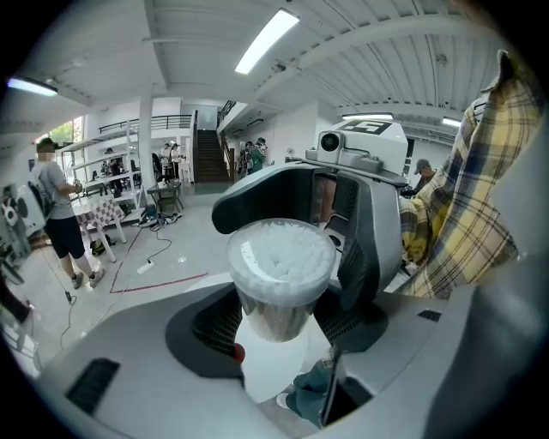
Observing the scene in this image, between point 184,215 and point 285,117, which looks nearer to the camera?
point 184,215

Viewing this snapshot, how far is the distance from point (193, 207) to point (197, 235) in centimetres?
131.5

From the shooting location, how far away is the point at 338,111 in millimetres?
2775

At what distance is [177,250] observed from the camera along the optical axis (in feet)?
4.89

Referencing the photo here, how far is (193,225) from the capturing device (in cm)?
213.9

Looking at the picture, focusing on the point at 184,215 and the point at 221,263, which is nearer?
the point at 221,263

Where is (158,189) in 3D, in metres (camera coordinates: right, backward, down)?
(-2.210, -1.909, -0.559)

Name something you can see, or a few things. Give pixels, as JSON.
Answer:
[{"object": "flat translucent lid", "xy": [280, 252]}]

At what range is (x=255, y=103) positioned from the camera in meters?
2.65

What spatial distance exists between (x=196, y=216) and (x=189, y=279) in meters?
1.64

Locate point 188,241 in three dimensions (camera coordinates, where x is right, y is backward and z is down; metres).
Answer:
(-1.309, -1.707, 0.338)

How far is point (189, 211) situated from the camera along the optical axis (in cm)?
264.2

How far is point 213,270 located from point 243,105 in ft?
14.38

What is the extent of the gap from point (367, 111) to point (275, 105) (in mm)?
2373

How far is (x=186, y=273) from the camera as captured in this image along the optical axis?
1.21 meters

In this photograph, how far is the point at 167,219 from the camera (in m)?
2.03

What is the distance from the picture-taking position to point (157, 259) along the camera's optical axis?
1.27 metres

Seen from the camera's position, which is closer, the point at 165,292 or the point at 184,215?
the point at 165,292
